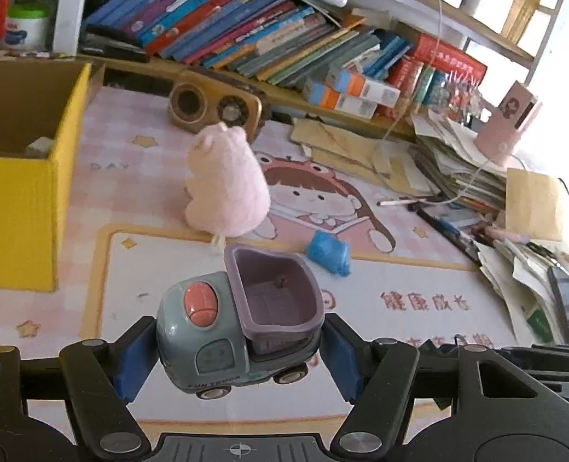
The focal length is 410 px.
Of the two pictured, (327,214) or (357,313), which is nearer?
(357,313)

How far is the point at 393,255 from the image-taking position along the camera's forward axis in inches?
19.31

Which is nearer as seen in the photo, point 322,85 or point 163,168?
point 163,168

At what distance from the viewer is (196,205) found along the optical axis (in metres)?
0.377

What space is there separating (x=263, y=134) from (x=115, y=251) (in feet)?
1.233

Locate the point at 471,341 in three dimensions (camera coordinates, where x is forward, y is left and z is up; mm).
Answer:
(407, -209, -121)

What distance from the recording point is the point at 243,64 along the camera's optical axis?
2.401 feet

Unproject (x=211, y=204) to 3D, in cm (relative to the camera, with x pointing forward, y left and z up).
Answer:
(36.8, 6.6, 2.4)

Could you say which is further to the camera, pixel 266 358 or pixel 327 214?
pixel 327 214

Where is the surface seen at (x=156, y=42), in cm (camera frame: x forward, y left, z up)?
(66.0, 22.7, 34.4)

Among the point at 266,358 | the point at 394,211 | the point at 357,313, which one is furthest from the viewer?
the point at 394,211

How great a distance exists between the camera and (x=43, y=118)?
1.215 ft

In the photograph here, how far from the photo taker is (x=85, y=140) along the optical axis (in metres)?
0.456

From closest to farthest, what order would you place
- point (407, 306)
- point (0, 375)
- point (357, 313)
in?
point (0, 375) < point (357, 313) < point (407, 306)

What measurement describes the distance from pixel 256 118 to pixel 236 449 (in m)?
0.507

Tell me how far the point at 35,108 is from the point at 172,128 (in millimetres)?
220

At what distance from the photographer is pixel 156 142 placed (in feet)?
1.669

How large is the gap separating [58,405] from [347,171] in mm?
530

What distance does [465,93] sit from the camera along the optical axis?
80.0 cm

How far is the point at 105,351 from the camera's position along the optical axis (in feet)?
0.310

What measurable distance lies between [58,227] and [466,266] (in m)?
0.502

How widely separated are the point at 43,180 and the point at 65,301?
0.105 m

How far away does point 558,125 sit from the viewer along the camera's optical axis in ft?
3.967
